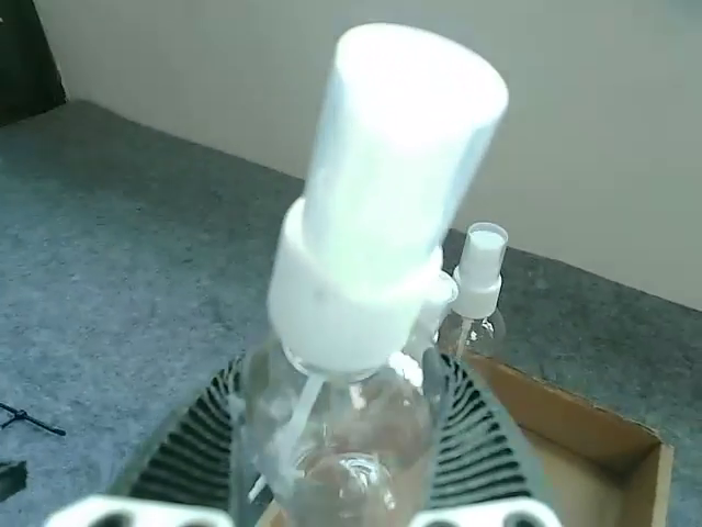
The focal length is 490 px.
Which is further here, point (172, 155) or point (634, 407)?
point (172, 155)

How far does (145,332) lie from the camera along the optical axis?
34.7cm

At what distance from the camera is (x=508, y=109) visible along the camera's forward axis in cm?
36.7

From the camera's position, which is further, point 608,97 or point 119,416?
point 608,97

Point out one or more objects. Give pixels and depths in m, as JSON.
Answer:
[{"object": "pale wall", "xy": [615, 133], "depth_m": 0.341}]

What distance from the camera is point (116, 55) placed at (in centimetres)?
53.7

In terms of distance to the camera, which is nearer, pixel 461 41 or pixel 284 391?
pixel 284 391

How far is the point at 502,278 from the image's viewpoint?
398 mm

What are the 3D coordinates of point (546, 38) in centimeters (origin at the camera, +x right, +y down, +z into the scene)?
(12.1, -14.9, 32.9)

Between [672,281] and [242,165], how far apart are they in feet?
1.331

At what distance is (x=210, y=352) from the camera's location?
335 mm

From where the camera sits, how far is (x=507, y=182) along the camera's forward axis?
0.400m

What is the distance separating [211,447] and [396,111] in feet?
0.221

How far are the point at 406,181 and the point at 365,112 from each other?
0.010 m

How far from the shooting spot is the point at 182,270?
1.297ft

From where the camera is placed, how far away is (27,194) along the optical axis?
1.540 feet

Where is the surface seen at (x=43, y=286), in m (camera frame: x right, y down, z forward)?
(-0.244, 0.017, 0.378)

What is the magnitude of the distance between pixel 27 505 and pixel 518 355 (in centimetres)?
30.0
